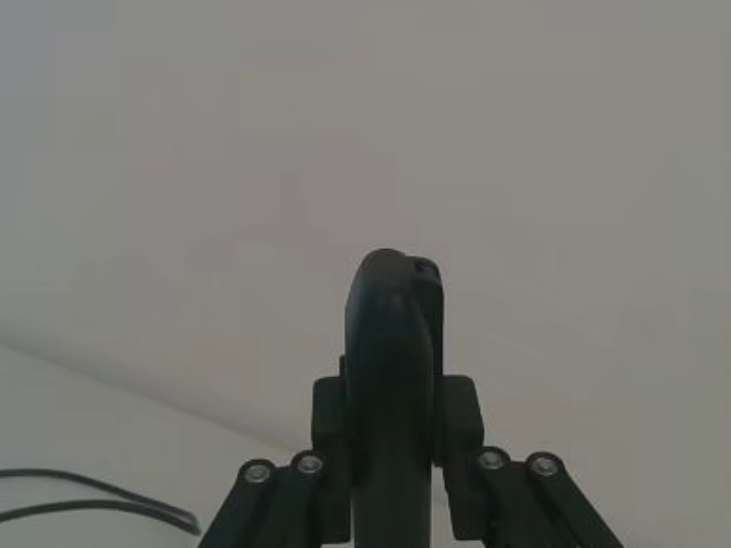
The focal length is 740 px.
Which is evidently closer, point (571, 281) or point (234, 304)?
point (571, 281)

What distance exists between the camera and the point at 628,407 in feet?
1.766

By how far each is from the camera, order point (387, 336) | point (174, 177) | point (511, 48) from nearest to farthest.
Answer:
1. point (387, 336)
2. point (511, 48)
3. point (174, 177)

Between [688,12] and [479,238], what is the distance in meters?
0.204

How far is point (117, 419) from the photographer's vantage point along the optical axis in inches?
24.65

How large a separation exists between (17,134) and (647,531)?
64.0 cm

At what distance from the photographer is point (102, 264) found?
0.687 metres

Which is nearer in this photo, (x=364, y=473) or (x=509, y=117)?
(x=364, y=473)

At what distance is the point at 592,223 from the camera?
0.515 m

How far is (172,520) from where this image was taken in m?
0.510

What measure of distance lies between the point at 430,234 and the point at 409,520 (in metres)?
0.410

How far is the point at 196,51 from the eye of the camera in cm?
59.8

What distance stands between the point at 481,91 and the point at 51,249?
439mm

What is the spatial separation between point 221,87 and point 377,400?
491 millimetres

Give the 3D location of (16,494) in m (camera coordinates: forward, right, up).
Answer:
(0.510, -0.239, -0.151)

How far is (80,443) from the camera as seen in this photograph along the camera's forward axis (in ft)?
1.906

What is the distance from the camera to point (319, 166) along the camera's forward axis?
1.910ft

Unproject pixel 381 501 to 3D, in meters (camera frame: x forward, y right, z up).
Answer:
(0.160, 0.003, -0.049)

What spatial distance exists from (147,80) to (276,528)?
55.6cm

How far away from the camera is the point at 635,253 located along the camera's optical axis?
0.509m

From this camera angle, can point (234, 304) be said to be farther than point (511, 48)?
Yes

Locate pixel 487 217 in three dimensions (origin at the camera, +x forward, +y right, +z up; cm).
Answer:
(54.2, 8.9, 4.2)

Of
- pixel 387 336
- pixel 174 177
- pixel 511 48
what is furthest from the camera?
pixel 174 177
